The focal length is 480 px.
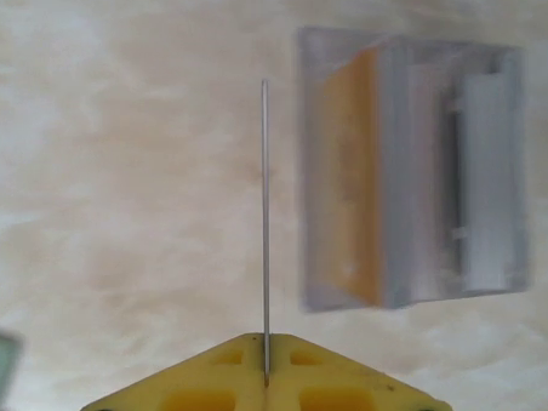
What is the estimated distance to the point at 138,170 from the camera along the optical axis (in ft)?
0.733

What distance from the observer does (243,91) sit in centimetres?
22.9

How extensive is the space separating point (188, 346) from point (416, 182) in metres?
0.129

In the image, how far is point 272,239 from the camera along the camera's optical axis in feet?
0.762

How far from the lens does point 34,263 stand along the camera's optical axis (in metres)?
0.218

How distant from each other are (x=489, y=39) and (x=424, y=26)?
36 millimetres

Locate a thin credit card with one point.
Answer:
[266, 222]

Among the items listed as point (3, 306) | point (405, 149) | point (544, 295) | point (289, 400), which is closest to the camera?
point (289, 400)

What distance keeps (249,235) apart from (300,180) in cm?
3.7

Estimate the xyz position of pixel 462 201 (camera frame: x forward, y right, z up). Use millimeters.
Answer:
(178, 70, 2)

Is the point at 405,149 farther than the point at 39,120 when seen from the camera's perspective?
No

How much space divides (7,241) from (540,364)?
0.270m

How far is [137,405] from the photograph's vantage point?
0.218 ft

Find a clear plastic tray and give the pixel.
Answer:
(411, 173)

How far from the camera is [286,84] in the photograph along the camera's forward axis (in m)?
0.232

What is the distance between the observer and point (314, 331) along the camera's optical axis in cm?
23.6

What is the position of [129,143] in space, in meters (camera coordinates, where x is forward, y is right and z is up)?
(0.223, -0.068, 0.029)

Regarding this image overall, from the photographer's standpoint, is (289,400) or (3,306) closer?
(289,400)

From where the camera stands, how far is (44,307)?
0.219m
